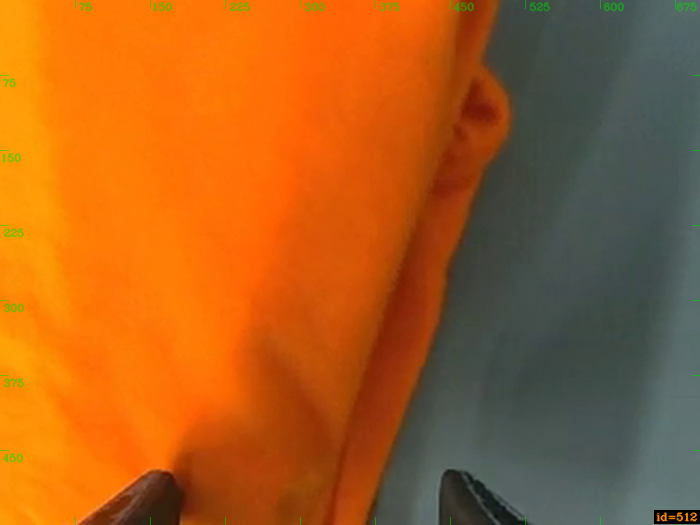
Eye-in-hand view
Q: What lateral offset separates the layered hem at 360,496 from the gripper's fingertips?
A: 1.0 cm to the right.
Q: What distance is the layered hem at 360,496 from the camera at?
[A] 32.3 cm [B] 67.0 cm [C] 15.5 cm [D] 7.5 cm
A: C
